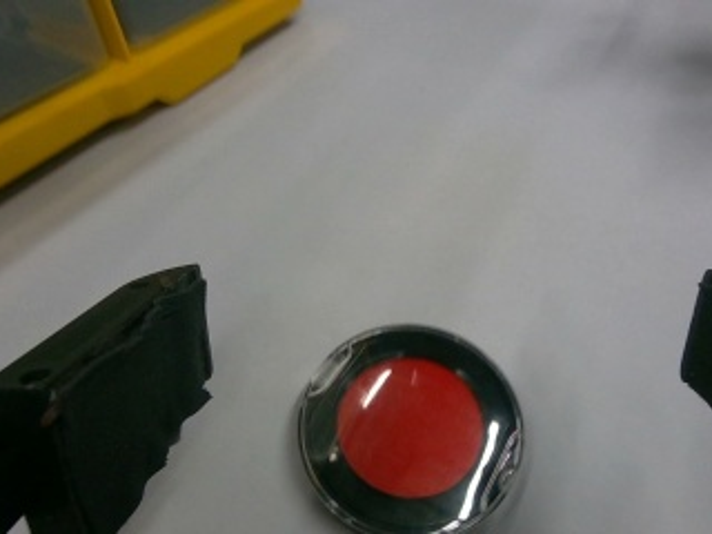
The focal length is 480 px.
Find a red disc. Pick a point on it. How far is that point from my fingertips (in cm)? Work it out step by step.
Where the fingertips would meet: at (441, 299), depth ~ 11.4 cm
Red disc: at (408, 408), depth ~ 13.5 cm
Forward = object depth - fingertip depth = 13.5 - 11.4 = 2.1 cm
Right of the fingertips ~ -0.7 cm
Down from the fingertips ~ 3.2 cm
Distance = sqrt(forward**2 + right**2 + down**2) = sqrt(2.1**2 + (-0.7)**2 + 3.2**2) = 3.9 cm
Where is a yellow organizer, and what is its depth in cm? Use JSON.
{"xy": [156, 61], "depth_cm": 22.3}
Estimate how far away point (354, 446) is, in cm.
12.7
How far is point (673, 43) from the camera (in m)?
0.325
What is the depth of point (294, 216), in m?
0.194
